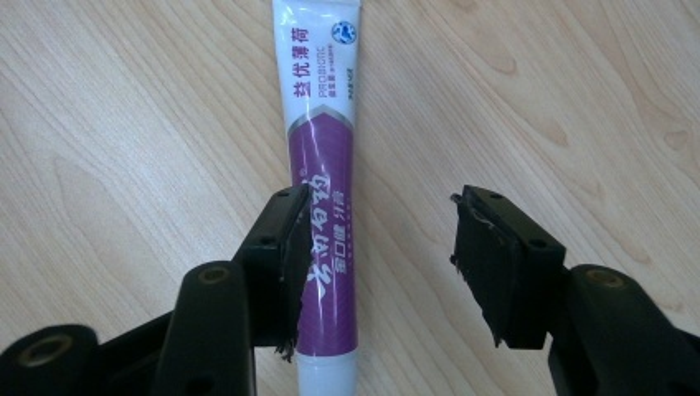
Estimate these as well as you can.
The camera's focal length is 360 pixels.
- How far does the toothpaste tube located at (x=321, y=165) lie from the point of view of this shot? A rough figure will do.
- ~163 mm.
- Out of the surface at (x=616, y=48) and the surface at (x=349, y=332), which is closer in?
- The surface at (x=349, y=332).
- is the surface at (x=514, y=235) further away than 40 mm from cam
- Yes.
